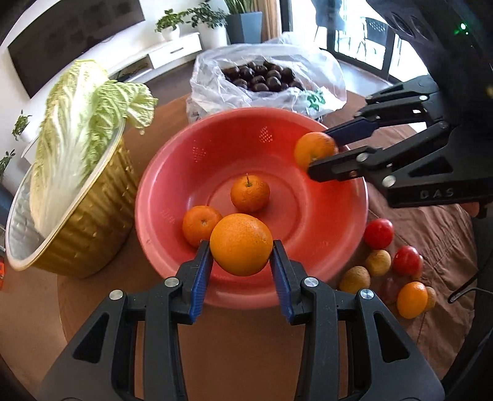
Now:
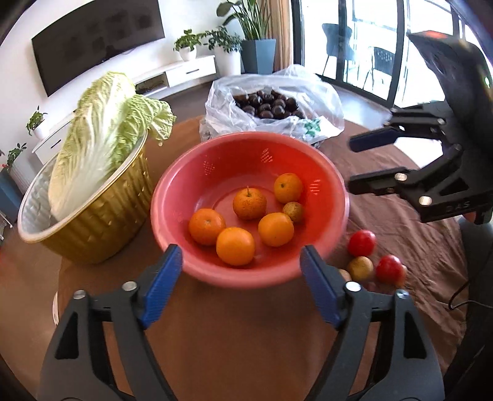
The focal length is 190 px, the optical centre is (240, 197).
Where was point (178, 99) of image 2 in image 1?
[165, 81]
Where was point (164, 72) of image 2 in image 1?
[147, 55]
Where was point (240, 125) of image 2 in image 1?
[232, 101]
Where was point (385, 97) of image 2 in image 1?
[380, 67]
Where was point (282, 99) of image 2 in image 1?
[276, 69]
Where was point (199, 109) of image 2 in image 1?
[186, 87]
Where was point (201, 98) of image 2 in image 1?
[188, 77]
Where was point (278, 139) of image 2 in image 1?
[277, 114]
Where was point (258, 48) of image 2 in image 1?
[243, 21]
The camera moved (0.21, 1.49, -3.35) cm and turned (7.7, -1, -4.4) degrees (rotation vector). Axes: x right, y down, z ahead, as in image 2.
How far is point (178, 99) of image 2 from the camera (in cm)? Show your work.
Same point in image 1: (165, 81)
Lens distortion: too large to triangulate
Estimated depth ~ 174.1 cm
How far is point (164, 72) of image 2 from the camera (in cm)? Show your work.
Same point in image 1: (147, 55)
Lens distortion: too large to triangulate
Estimated depth ~ 139.9 cm
